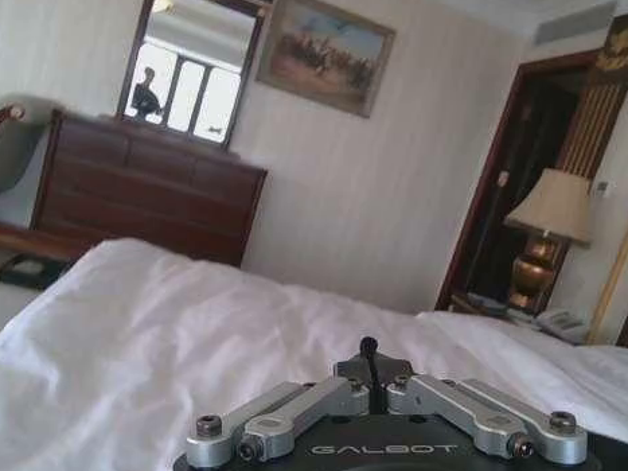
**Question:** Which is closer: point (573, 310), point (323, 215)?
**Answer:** point (573, 310)

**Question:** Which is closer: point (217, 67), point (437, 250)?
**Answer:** point (217, 67)

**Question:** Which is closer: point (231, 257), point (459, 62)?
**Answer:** point (231, 257)

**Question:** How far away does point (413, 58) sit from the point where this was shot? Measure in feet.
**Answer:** 11.9 feet

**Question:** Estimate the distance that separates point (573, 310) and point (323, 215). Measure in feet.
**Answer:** 5.7 feet

